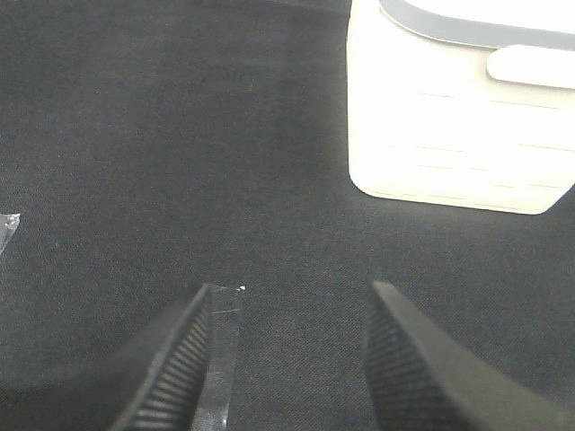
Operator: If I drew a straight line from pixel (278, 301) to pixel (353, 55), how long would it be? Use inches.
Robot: roughly 11.5 inches
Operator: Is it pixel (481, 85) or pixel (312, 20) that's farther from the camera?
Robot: pixel (312, 20)
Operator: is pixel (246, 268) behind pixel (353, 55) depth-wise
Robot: no
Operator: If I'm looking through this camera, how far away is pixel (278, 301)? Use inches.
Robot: roughly 14.9 inches
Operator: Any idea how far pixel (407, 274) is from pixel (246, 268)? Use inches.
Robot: roughly 5.7 inches
